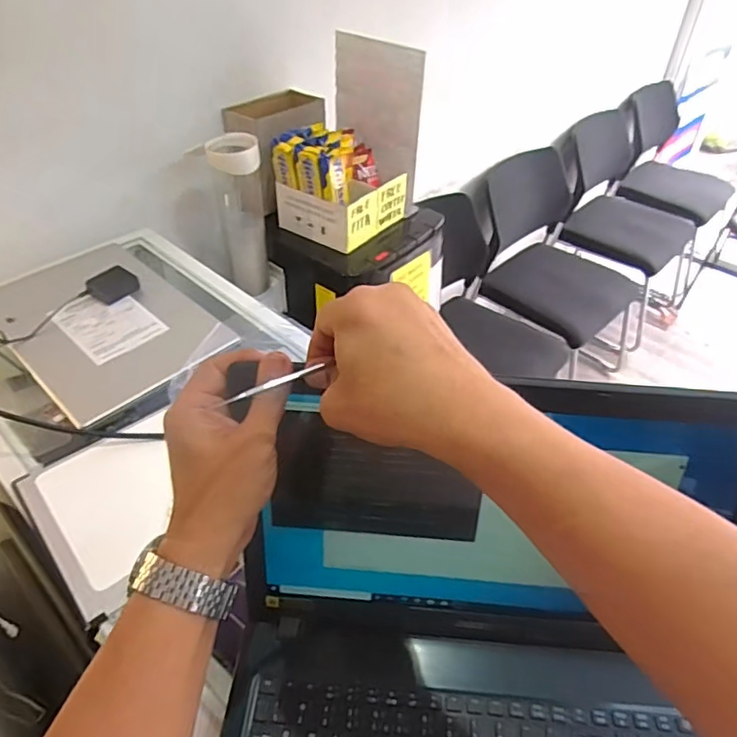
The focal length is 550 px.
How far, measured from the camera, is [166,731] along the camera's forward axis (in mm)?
295

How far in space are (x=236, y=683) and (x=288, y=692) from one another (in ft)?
0.14

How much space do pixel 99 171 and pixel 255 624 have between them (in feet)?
3.10

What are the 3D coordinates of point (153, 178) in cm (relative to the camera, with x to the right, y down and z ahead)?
(-44.1, -38.9, 113.3)

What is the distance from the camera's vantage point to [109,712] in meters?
0.29

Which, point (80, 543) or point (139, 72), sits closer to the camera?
point (80, 543)

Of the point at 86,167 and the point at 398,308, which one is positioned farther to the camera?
the point at 86,167

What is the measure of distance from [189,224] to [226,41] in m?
0.43

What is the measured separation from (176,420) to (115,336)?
1.470ft

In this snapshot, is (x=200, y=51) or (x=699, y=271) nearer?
(x=200, y=51)

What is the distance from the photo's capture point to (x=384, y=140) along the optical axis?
1.11m

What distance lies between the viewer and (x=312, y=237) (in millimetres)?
1041

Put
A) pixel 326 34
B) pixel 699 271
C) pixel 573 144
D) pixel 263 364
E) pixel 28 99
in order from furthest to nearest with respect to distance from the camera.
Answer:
pixel 699 271
pixel 573 144
pixel 326 34
pixel 28 99
pixel 263 364

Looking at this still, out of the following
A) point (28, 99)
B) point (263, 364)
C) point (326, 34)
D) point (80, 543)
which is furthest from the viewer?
point (326, 34)

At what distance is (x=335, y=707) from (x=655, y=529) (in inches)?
11.93

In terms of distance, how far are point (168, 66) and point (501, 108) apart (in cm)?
145.6

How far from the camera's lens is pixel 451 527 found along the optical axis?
1.371ft

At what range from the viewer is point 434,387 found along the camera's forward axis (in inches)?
10.74

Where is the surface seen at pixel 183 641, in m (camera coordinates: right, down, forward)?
(-0.104, 0.153, 0.311)

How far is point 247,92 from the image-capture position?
3.972ft

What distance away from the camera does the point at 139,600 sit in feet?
1.03

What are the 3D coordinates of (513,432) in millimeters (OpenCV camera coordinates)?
(68, 30, 261)

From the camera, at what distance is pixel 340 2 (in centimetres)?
126.4
